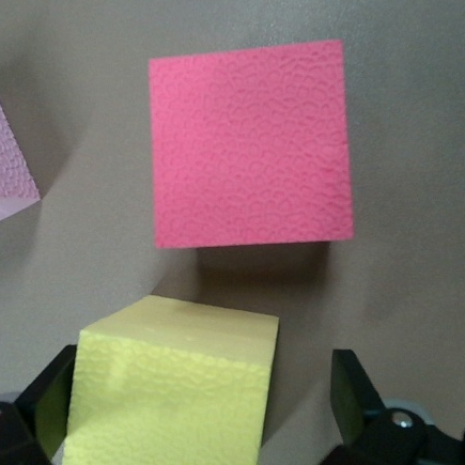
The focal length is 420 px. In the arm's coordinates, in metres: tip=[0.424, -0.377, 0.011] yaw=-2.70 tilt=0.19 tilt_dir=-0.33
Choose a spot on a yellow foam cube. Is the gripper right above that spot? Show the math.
Yellow foam cube: pixel (172, 373)
Where the gripper would land: (210, 369)
Gap right in the picture ≈ -0.003 m
Gap up in the picture ≈ 0.013 m
Picture right, in the arm's axes = (cos(yaw), sin(yaw)) = (cos(-2.70), sin(-2.70)) = (-0.904, -0.427)
Picture up, in the arm's axes = (-sin(yaw), cos(yaw)) = (0.427, -0.904)
Move = gap right × picture right + gap up × picture up = -0.003 × (-0.904, -0.427) + 0.013 × (0.427, -0.904) = (0.008, -0.010) m
New position = tip + move = (0.424, -0.377) + (0.008, -0.010) = (0.432, -0.387) m
Length of the move = √(0.008² + (-0.010)²) = 0.013 m
Lined up (within 0.02 m)? 0.013 < 0.02, so yes
